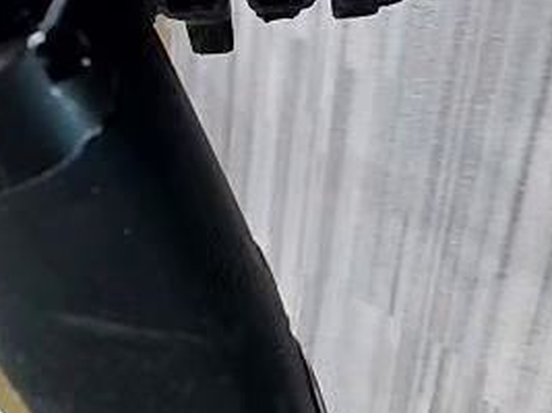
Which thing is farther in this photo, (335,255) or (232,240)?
(335,255)

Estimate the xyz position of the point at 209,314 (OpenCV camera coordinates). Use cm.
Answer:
(-0.8, 1.2, 7.2)

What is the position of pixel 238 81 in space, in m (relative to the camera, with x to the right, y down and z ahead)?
(-0.062, -0.206, 1.009)

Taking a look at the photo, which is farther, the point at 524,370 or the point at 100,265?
the point at 524,370

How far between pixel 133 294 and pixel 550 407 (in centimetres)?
80.1

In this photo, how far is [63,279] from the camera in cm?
6.4

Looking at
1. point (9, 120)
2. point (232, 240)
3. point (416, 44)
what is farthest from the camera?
point (416, 44)

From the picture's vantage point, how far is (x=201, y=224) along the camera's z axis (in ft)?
0.23

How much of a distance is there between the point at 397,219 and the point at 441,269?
0.08 metres

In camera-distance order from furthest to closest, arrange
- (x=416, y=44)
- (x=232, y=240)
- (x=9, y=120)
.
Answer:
1. (x=416, y=44)
2. (x=232, y=240)
3. (x=9, y=120)

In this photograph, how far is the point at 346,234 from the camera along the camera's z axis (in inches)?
36.23

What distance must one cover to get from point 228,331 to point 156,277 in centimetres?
1.2

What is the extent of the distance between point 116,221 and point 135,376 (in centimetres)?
2.0

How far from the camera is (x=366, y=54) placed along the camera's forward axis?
82.0 centimetres

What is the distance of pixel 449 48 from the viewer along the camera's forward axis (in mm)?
735

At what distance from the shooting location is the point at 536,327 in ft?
2.48

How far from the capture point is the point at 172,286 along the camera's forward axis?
68 millimetres

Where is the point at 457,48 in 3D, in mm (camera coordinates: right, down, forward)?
(206, -182, 729)

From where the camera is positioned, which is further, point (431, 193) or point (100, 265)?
point (431, 193)

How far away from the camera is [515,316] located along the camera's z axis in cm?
77.1

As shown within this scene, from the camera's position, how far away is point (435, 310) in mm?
844

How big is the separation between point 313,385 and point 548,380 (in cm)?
74.6
